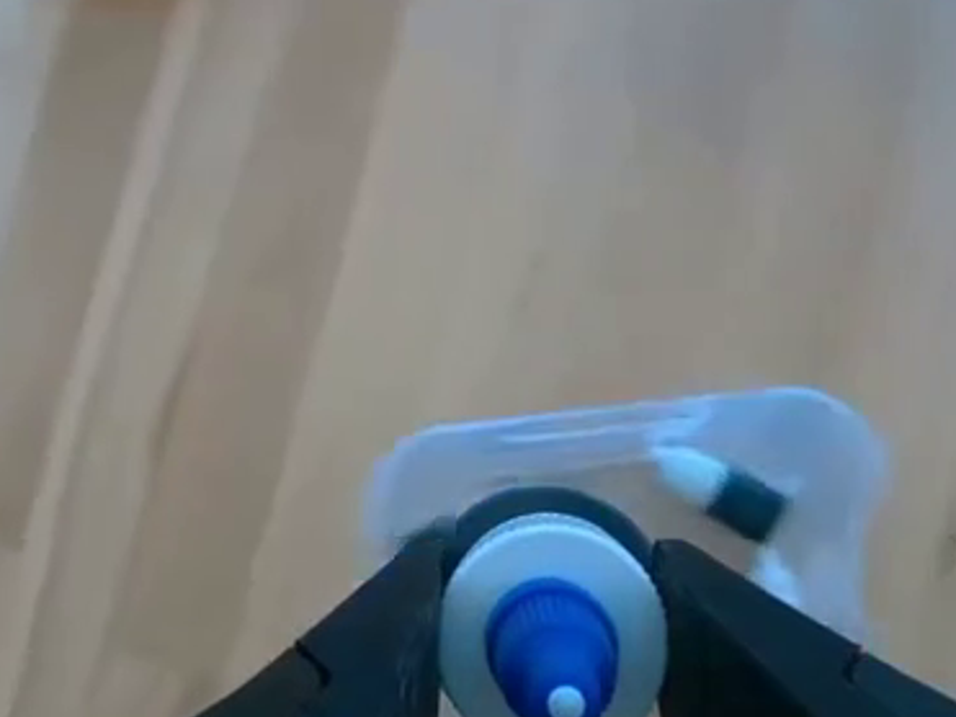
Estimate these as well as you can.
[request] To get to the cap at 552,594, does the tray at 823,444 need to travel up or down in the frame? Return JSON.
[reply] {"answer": "down"}
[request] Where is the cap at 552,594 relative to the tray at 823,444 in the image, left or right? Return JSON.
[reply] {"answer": "left"}
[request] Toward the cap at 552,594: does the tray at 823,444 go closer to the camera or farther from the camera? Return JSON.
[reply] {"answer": "closer"}
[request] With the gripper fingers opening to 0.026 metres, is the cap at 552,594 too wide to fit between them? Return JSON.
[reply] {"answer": false}
